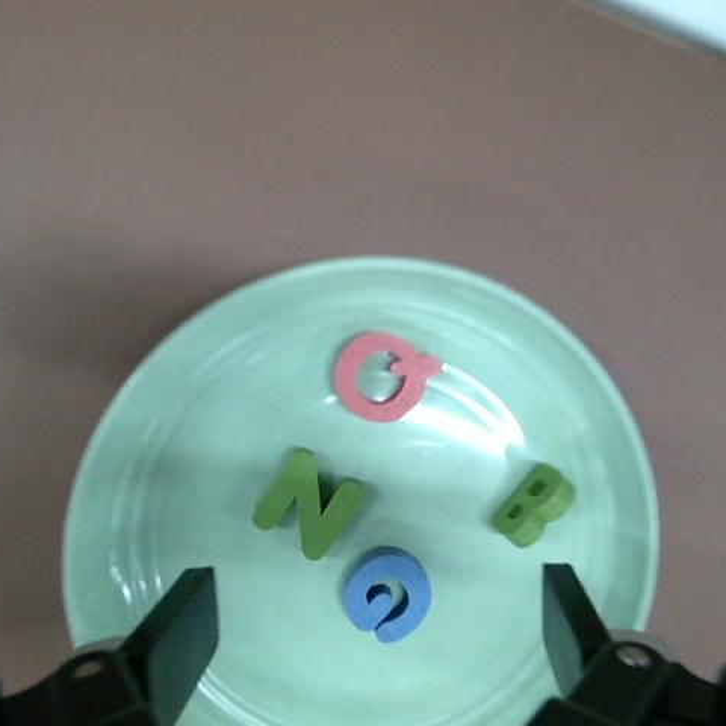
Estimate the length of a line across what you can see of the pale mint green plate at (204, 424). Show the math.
Actual size ≈ 19.2 cm
Edge pixels: (73, 492), (654, 492)
Size in pixels = 654 − 73 = 581 px
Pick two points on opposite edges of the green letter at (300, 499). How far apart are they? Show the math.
Actual size ≈ 2.8 cm
Edge pixels: (274, 483), (345, 527)
Size in pixels = √((345 − 274)² + (527 − 483)²) = 84 px
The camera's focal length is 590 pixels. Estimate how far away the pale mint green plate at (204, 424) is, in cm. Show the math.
Distance = focal length × actual size / size in pixels = 590 × 19.2 / 581 = 19.5 cm
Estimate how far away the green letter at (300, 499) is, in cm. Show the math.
Distance = focal length × actual size / size in pixels = 590 × 2.8 / 84 = 19.7 cm
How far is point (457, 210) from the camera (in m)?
0.217
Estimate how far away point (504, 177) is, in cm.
21.9
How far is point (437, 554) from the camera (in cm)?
21.1
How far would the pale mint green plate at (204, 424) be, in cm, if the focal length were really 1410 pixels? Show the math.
Distance = focal length × actual size / size in pixels = 1410 × 19.2 / 581 = 46.6 cm
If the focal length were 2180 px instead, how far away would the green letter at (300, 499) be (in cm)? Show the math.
Distance = focal length × actual size / size in pixels = 2180 × 2.8 / 84 = 72.7 cm
